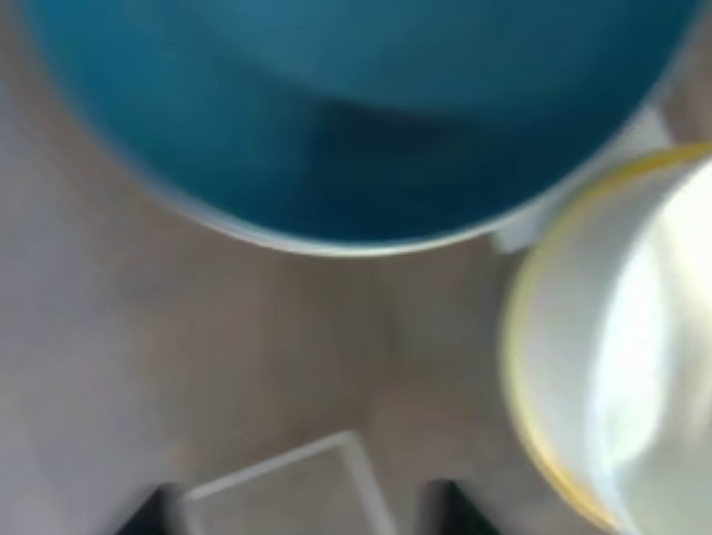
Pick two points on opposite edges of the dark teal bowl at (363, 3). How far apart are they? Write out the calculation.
True span ≈ 18.8 cm
Edge pixels: (34, 32), (684, 32)
Span in pixels = 684 − 34 = 650 px
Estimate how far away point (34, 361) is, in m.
0.29
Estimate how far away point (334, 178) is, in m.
0.25
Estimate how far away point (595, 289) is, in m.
0.21
